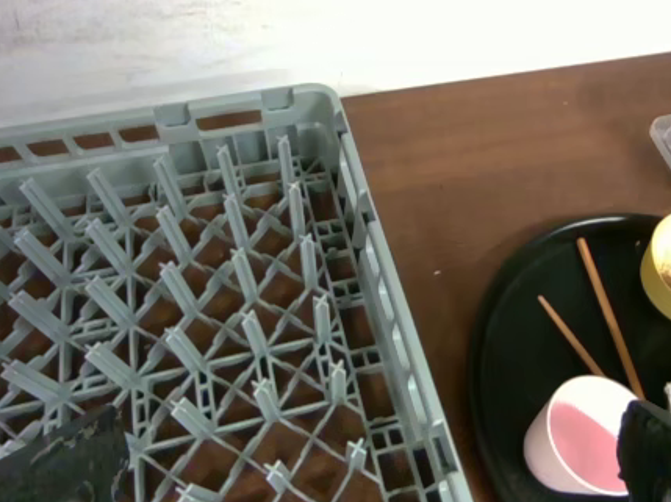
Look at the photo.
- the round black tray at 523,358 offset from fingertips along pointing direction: 29.2 cm
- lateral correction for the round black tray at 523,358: Right
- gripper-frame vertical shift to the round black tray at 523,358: 21.2 cm down
